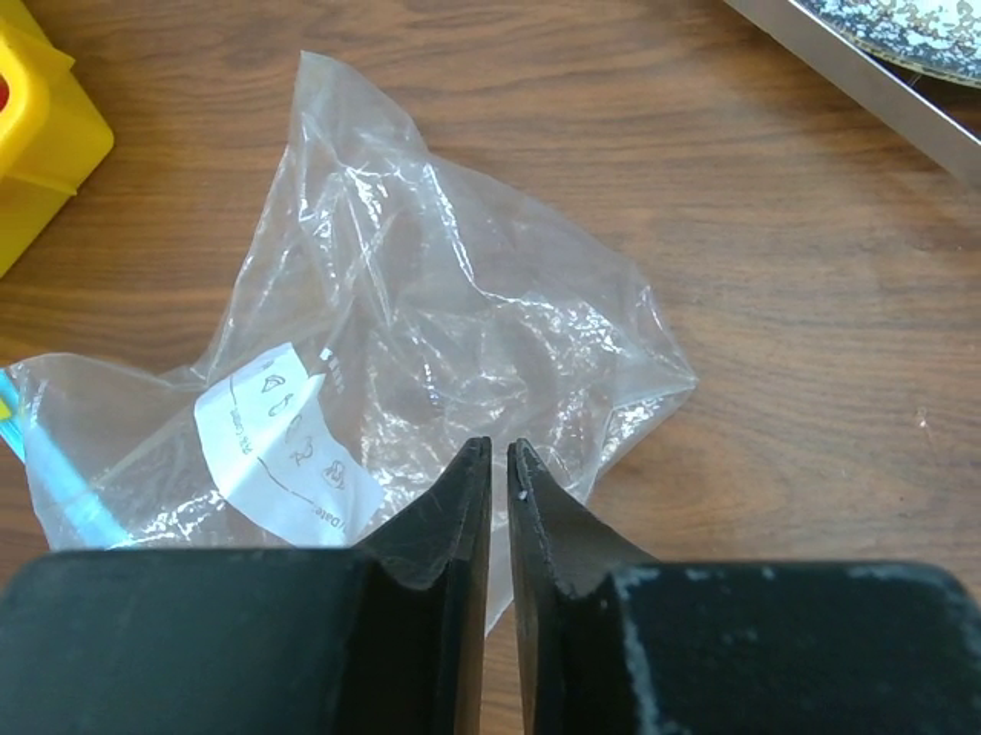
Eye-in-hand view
Is 20 centimetres more than the distance from the fingertips to the white label at (273, 458)? (yes/no)
Yes.
Is 57 centimetres more than the distance from the fingertips to the yellow tray at (55, 137)? (yes/no)
Yes.
